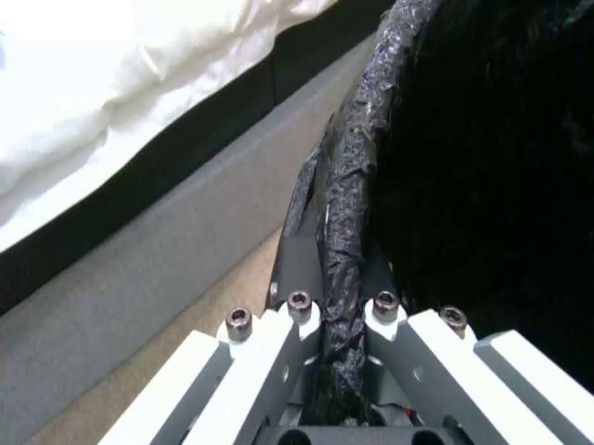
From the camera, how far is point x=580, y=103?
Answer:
6 in.
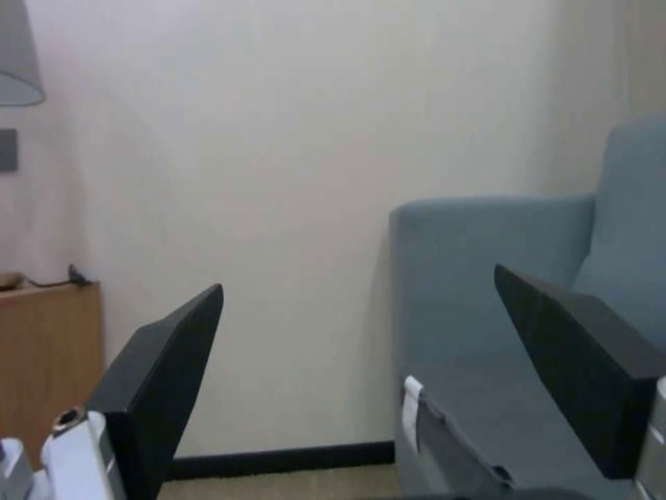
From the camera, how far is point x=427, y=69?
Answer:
40 in.
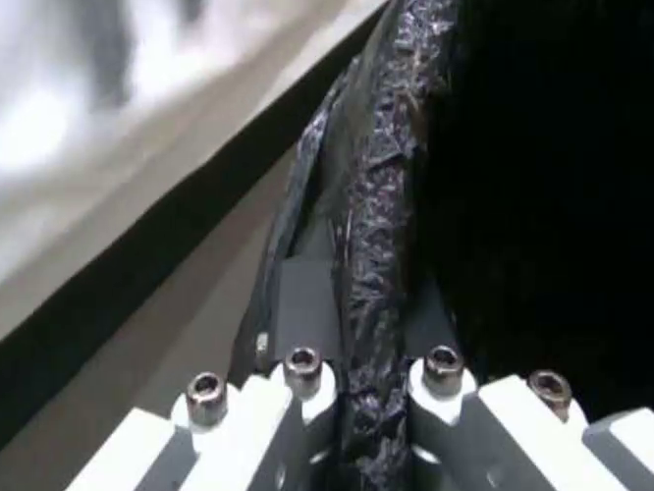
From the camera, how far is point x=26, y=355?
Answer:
12 in.
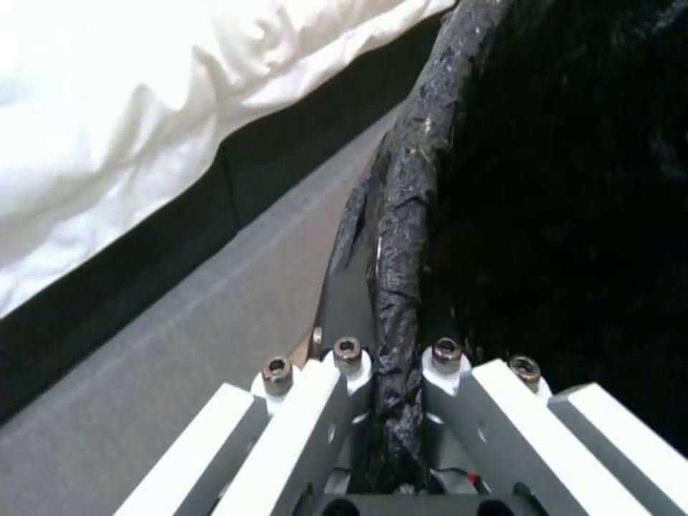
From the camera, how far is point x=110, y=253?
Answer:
12 in.
